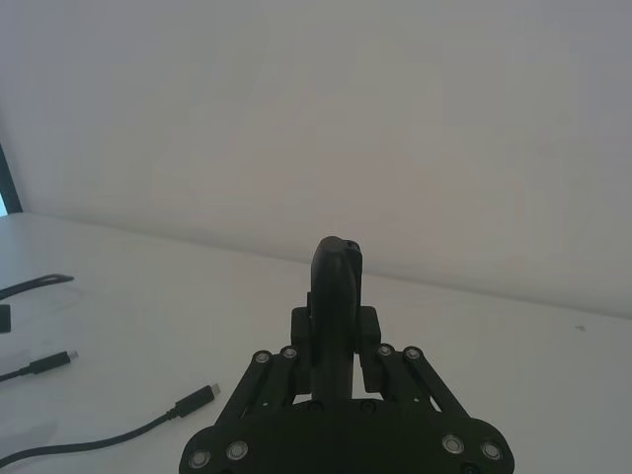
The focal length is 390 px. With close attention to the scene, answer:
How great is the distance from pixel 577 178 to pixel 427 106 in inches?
6.96

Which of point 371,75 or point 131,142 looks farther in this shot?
point 131,142

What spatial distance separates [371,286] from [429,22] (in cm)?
29.8

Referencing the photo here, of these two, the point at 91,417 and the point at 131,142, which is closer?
the point at 91,417

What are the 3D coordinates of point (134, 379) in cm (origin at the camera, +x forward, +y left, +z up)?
(32.7, 15.6, -12.1)

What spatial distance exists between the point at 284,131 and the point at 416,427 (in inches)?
17.54

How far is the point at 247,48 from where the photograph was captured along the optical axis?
1.553 ft

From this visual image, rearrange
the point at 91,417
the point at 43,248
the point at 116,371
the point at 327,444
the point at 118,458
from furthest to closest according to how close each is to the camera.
the point at 43,248
the point at 116,371
the point at 91,417
the point at 118,458
the point at 327,444

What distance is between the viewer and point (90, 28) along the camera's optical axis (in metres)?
0.54

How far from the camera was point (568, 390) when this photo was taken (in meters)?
0.33

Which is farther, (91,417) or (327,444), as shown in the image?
(91,417)

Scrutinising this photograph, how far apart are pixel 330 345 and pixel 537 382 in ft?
0.92

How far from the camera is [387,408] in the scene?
110mm

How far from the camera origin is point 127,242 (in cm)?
60.0

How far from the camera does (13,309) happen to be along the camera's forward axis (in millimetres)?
427

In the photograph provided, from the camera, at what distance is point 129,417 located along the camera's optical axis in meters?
0.29

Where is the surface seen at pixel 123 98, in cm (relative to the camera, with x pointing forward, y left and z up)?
(56.3, 28.4, 20.3)

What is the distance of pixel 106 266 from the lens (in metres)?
0.53

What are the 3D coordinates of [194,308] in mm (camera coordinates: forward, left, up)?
(431, 138, -80)

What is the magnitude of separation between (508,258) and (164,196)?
0.50 meters

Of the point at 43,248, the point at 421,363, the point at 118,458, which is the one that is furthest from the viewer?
the point at 43,248

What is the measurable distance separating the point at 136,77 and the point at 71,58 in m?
0.12

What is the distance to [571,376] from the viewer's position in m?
0.35
